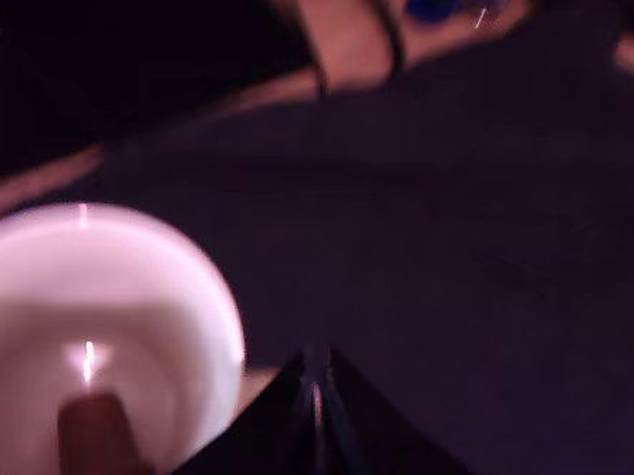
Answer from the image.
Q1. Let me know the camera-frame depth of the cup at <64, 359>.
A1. About 20.6 cm.

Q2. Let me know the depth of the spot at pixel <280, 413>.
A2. About 9.9 cm.

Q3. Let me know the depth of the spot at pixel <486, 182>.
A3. About 29.5 cm.

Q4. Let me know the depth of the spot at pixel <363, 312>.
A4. About 26.0 cm.

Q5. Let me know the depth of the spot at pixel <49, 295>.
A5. About 18.5 cm.

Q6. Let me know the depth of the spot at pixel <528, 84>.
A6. About 32.0 cm.

